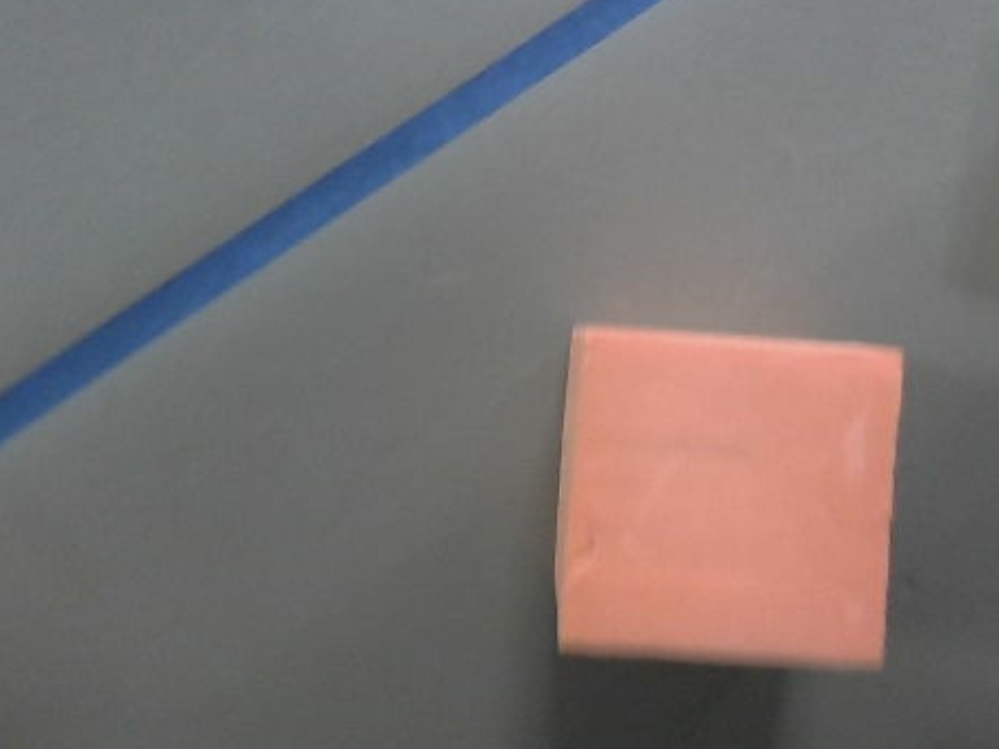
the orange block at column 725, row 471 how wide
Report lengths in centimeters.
6.2
